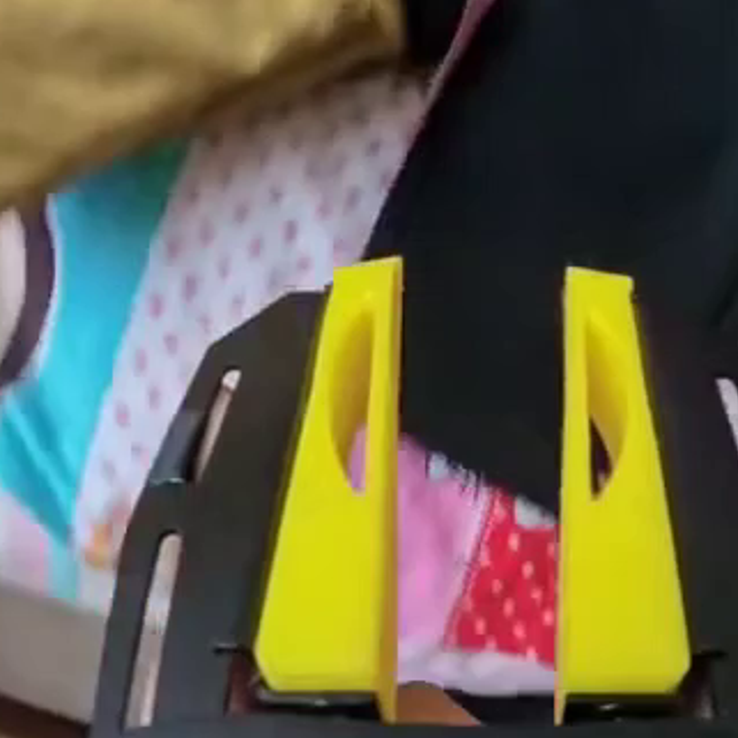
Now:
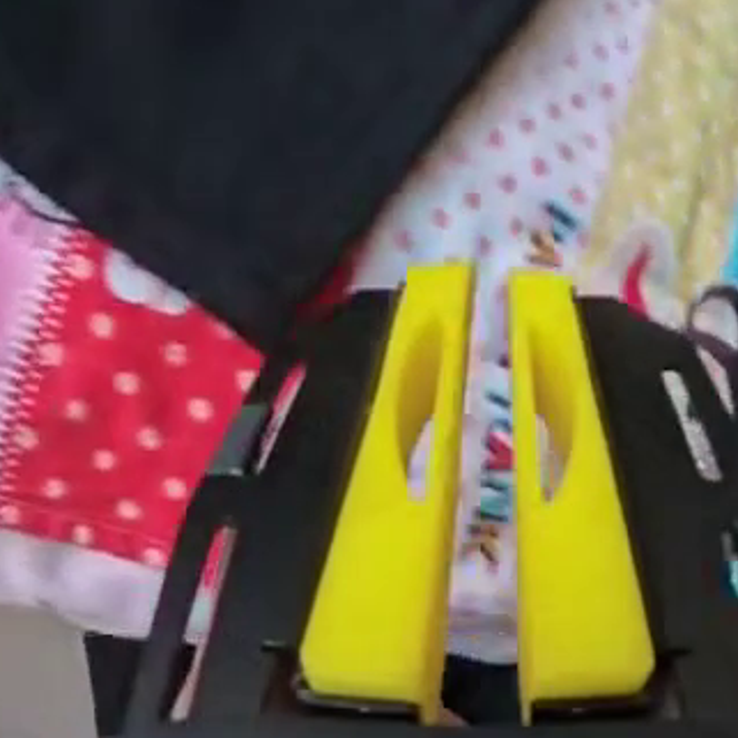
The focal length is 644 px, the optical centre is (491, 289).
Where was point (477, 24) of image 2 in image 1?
[719, 323]
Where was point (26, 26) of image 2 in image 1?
[457, 384]
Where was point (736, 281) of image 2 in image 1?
out of view
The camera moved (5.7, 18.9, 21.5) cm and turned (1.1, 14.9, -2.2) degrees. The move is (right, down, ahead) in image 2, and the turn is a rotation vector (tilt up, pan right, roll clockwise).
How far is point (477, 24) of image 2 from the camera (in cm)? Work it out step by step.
Match in image 1: (719, 323)
Lens distortion: too large to triangulate
Depth ≈ 33.6 cm
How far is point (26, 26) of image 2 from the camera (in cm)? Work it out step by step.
Match in image 1: (457, 384)
Lens distortion: too large to triangulate
Depth ≈ 22.4 cm
